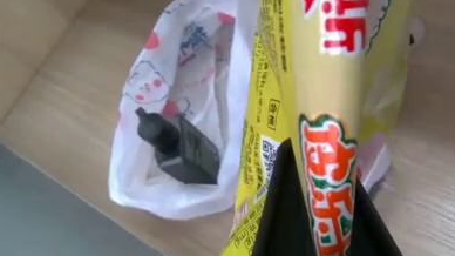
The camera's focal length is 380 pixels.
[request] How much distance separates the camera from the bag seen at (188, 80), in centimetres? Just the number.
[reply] 57.6
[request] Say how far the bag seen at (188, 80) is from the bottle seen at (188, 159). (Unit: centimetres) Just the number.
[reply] 18.9
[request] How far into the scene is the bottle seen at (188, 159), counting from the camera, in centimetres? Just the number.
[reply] 43.5
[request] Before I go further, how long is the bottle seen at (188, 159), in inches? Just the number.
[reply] 4.9
